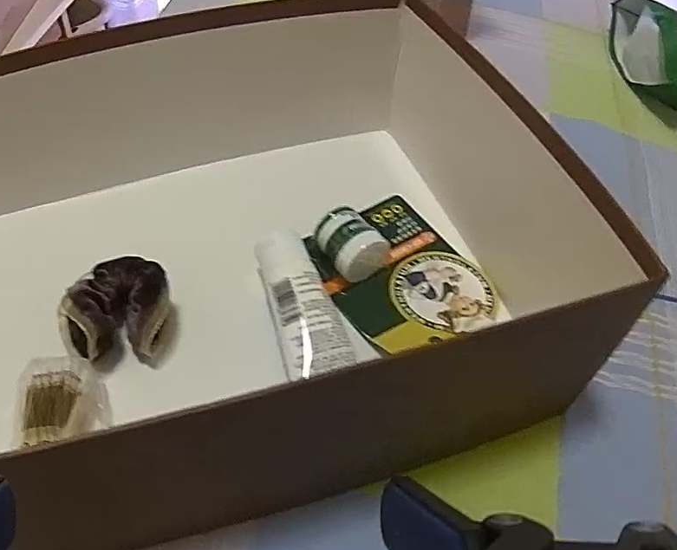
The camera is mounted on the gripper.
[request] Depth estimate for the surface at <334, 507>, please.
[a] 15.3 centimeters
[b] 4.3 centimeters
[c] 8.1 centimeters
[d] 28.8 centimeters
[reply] d
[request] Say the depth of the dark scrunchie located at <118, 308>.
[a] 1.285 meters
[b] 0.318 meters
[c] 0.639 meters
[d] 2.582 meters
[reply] b
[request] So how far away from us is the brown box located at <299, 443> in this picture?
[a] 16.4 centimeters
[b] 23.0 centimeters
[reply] b
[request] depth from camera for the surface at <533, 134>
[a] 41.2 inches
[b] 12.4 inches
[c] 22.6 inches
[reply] b
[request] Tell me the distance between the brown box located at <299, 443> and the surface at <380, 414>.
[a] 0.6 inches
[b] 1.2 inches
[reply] b
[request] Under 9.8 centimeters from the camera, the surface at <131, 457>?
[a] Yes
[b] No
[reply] b
